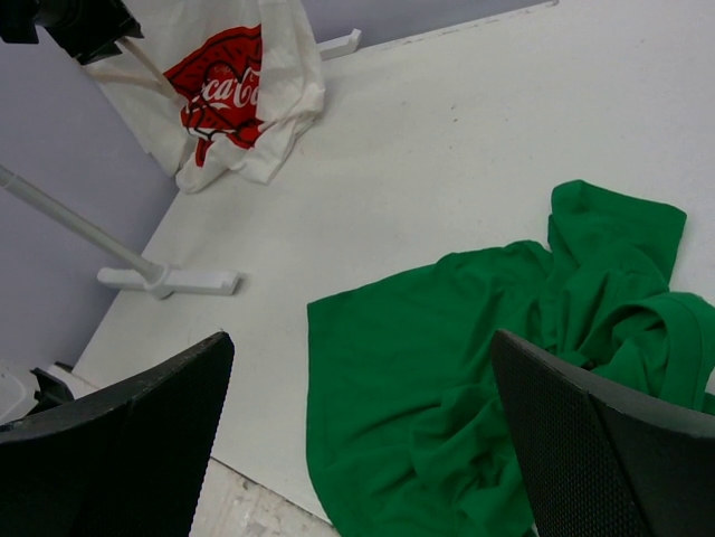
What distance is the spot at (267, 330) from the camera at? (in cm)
56.3 cm.

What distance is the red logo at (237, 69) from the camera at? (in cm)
76.3 cm.

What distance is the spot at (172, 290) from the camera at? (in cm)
70.2 cm.

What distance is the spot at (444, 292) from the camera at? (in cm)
45.8 cm.

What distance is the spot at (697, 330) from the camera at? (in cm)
24.9 cm.

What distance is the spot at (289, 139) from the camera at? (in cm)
72.2 cm.

